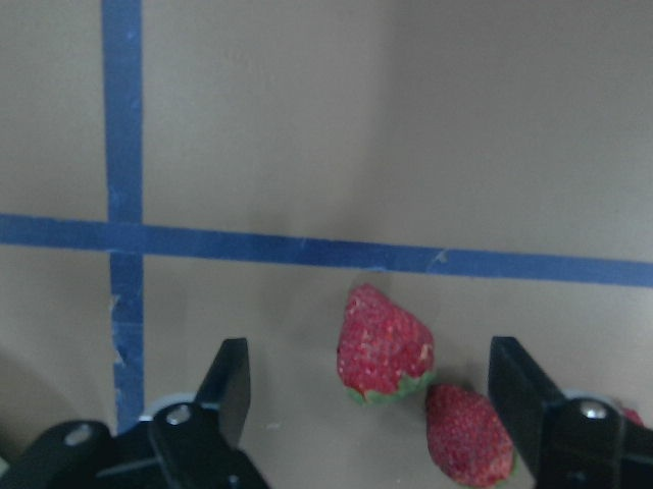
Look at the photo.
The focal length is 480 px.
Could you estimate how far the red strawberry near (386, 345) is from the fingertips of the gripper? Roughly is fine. 2 cm
